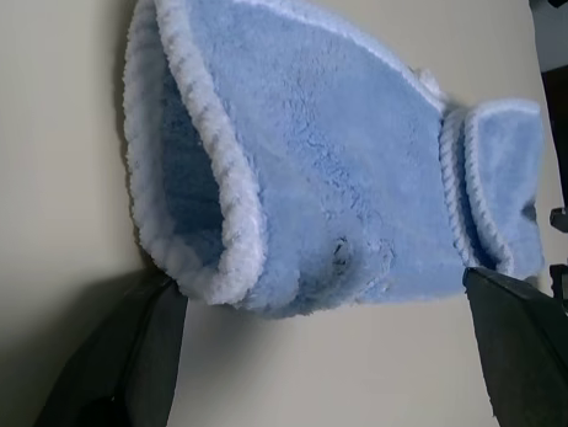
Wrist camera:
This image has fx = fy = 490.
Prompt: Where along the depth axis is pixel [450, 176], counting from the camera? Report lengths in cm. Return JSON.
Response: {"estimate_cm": 25.4}

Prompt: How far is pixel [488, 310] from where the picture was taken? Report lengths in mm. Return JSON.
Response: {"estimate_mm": 109}

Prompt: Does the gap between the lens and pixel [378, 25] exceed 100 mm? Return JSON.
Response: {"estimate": true}

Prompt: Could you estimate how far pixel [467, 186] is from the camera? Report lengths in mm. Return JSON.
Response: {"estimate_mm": 255}

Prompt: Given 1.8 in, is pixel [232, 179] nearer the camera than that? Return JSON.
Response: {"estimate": false}

